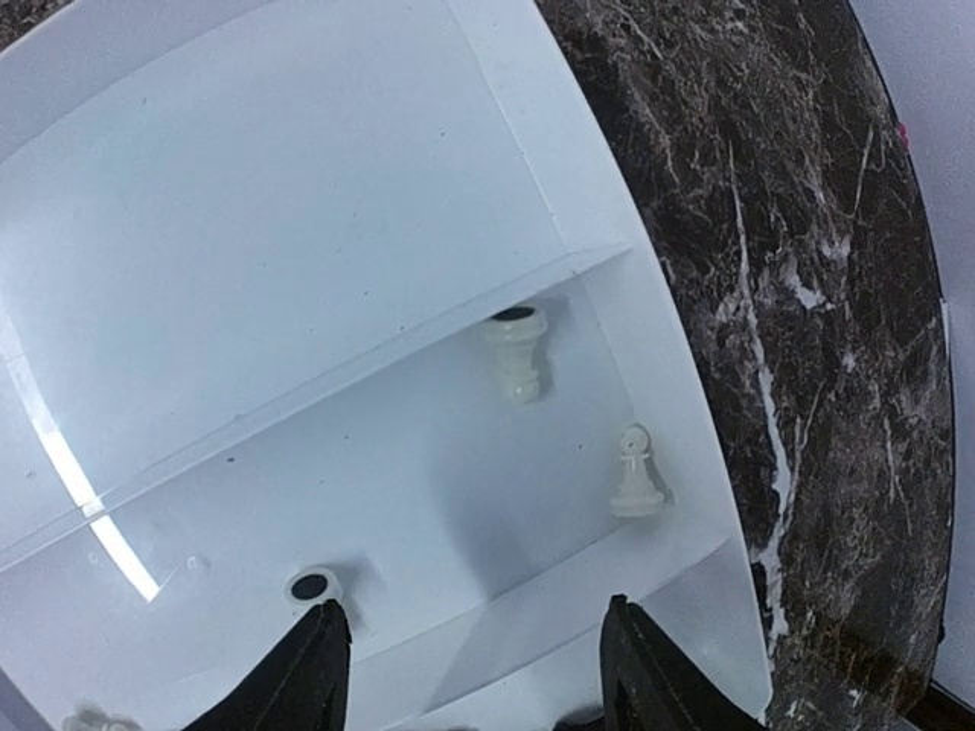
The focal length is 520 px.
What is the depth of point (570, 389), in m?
0.139
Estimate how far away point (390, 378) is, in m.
0.128
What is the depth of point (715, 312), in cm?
14.9
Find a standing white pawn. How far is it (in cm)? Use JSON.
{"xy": [639, 474], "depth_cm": 14.0}
